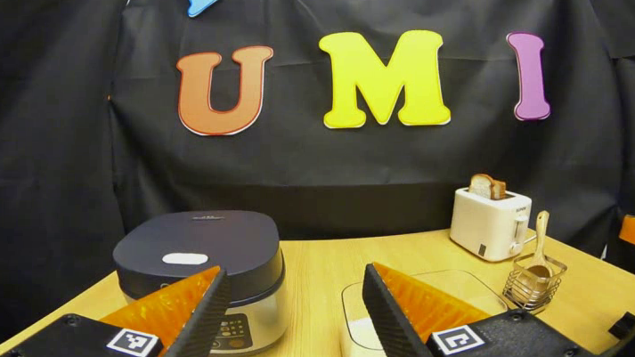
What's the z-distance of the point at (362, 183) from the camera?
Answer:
69.9 centimeters
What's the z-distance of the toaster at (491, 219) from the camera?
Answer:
50.9 centimeters
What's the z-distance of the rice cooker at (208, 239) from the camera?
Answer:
32.0 centimeters
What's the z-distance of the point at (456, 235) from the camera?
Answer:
64.8 centimeters
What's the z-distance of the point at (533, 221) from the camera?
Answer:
61.6 centimeters
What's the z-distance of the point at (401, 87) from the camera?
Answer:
63.6 centimeters
